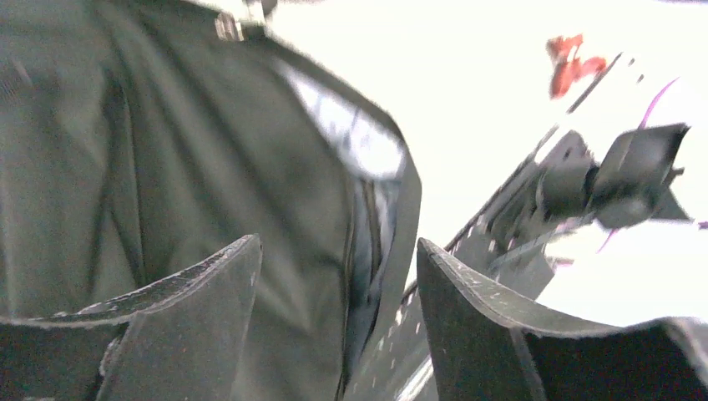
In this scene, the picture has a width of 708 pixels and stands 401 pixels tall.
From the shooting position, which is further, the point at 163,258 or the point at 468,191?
the point at 468,191

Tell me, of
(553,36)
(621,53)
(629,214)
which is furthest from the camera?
(621,53)

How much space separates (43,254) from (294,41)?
245 mm

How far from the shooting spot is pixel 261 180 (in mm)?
242

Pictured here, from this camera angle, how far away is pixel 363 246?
280 mm

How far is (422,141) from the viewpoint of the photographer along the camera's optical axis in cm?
36.9

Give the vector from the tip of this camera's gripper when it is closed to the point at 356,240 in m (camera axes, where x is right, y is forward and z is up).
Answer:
(0.009, 0.130, -0.011)

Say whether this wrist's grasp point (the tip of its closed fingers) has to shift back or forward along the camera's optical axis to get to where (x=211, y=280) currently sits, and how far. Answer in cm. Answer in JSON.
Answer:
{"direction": "back", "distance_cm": 5.3}

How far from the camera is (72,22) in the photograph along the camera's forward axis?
0.187 metres

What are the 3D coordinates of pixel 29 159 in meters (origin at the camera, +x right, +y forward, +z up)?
(-0.144, 0.159, 0.019)

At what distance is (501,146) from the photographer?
41.3 centimetres

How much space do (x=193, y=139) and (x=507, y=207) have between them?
0.332 metres

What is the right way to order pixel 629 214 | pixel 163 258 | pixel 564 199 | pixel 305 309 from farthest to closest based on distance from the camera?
pixel 564 199 → pixel 629 214 → pixel 305 309 → pixel 163 258

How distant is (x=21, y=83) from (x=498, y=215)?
15.76 inches

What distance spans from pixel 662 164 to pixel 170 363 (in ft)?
1.221

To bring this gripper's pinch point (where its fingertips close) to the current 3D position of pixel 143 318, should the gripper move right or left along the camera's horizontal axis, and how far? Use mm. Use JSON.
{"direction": "left", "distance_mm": 33}

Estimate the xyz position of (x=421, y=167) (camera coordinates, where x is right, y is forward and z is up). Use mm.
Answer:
(69, 367, 36)

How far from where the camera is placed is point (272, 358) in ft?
0.927

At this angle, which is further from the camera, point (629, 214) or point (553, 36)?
point (553, 36)

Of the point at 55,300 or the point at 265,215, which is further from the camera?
the point at 265,215

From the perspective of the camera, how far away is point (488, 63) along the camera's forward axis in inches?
16.20

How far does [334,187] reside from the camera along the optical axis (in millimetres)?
265

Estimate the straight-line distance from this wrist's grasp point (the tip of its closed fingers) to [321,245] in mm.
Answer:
119

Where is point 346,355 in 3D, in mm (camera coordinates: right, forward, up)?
(-6, 313, -133)

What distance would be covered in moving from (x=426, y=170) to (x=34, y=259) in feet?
1.011

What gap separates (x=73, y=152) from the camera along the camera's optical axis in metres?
0.169

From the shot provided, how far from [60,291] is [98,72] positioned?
4.38 inches
